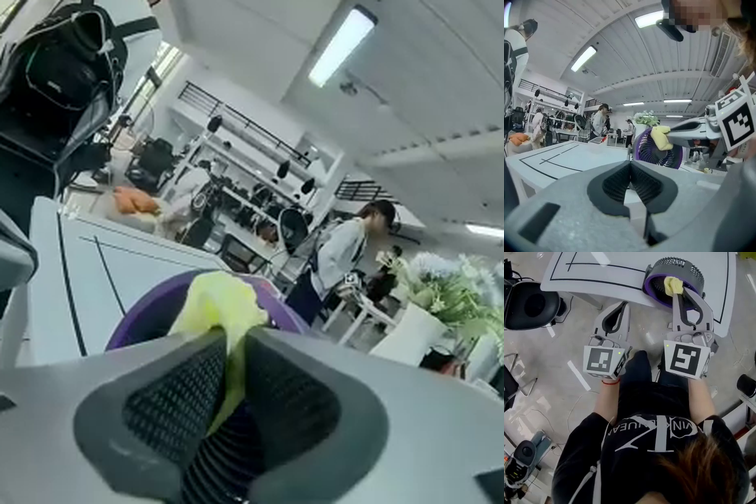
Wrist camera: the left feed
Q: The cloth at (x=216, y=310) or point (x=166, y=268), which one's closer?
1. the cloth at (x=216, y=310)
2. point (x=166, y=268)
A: 1
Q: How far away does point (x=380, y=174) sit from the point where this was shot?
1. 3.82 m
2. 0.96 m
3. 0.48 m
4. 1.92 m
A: 1
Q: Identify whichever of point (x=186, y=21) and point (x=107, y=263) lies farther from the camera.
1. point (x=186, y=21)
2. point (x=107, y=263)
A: 1
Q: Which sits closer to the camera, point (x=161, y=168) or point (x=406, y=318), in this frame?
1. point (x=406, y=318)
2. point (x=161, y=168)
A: 1
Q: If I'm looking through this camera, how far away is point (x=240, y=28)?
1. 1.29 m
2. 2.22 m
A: 2
